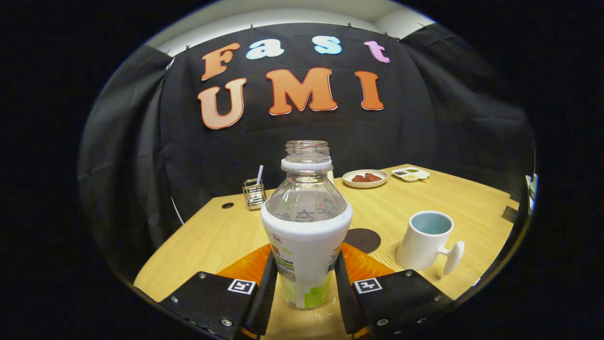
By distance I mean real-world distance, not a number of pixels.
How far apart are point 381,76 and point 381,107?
0.854ft

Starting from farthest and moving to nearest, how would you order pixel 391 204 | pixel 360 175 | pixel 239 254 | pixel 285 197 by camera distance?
1. pixel 360 175
2. pixel 391 204
3. pixel 239 254
4. pixel 285 197

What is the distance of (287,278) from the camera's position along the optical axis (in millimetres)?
102

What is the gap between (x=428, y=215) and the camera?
17.7 cm

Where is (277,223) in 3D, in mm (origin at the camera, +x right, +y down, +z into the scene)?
(-14, 33, 81)

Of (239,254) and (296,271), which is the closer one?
(296,271)

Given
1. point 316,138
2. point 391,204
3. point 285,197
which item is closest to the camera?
point 285,197

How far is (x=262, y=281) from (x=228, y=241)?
0.325 m

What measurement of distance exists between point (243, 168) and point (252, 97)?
40.6cm

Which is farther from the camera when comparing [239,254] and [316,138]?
[316,138]

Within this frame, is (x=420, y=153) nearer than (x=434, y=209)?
No

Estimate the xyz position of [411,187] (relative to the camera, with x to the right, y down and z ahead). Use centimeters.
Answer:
(37.6, 6.5, 45.0)

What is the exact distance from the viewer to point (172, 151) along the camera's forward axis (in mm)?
685

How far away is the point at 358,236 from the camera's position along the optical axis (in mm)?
276

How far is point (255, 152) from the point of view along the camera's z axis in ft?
2.407

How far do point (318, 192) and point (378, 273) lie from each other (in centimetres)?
7.6

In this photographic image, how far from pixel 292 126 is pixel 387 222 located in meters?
0.606

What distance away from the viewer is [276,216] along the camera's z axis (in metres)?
0.085

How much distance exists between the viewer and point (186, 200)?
0.730 m

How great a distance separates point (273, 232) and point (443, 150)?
130.5 cm

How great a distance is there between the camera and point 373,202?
0.418 meters

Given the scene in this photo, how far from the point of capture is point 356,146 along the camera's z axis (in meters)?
0.767

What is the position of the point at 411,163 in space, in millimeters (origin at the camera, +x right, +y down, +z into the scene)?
(673, -56, 816)
